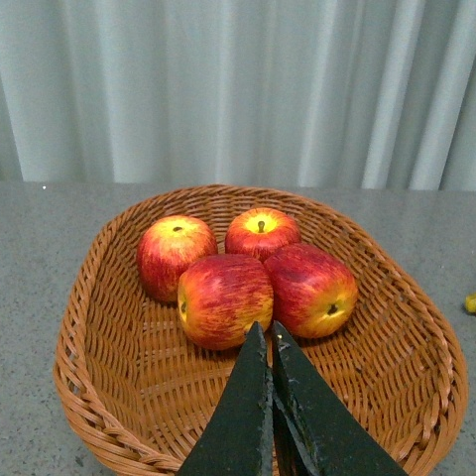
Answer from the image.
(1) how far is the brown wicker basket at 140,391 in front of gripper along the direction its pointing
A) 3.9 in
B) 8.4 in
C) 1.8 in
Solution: A) 3.9 in
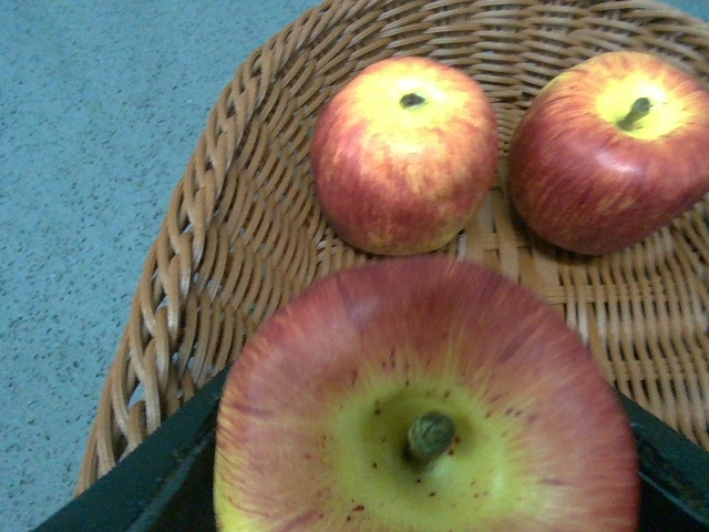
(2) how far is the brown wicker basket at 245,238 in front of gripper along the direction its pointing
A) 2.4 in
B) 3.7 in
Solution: A) 2.4 in
